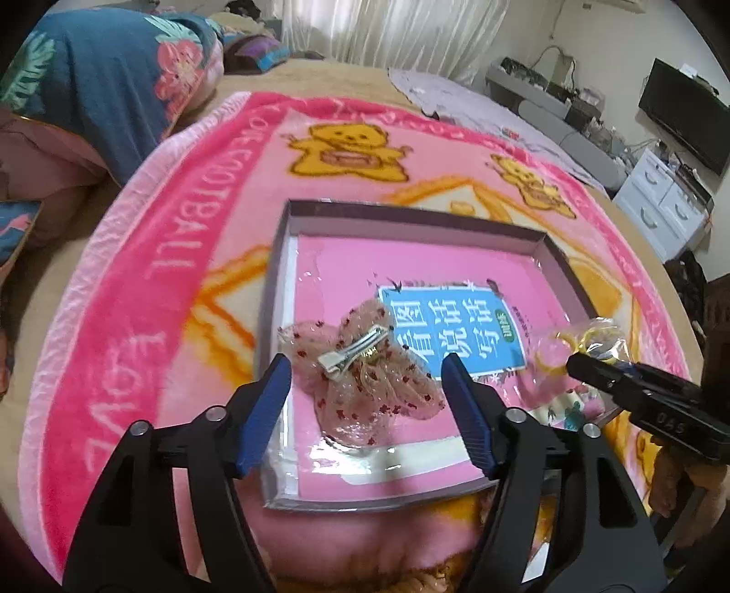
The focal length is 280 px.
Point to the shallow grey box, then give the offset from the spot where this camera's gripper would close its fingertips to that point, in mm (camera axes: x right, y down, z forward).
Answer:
(411,215), offset (45, -107, 129)

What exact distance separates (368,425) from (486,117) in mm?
1016

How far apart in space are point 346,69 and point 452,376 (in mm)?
1366

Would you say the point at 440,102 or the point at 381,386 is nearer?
the point at 381,386

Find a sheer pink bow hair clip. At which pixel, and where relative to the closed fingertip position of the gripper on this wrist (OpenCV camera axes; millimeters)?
(365, 383), offset (1, 16, 16)

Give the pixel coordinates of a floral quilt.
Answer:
[105, 78]

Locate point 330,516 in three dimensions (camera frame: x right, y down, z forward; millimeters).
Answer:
(-19, 128, 120)

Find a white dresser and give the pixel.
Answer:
(662, 210)

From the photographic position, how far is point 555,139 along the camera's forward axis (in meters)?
1.467

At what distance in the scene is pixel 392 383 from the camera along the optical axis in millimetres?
157

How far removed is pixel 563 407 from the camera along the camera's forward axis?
0.184 meters

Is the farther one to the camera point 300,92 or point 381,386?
point 300,92

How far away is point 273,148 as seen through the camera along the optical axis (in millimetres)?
356

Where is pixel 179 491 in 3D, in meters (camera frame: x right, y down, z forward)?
(-0.111, 0.120, 0.107)

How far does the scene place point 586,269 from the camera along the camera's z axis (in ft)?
1.094

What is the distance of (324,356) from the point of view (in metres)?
0.151

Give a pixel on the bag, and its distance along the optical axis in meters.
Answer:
(589, 338), 0.168 meters

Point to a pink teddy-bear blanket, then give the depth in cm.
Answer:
(183,256), 21.9 cm

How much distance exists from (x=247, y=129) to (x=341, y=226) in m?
0.297

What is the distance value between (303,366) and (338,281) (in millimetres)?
90

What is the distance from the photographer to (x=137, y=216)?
232 millimetres

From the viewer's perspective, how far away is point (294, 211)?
0.238 metres
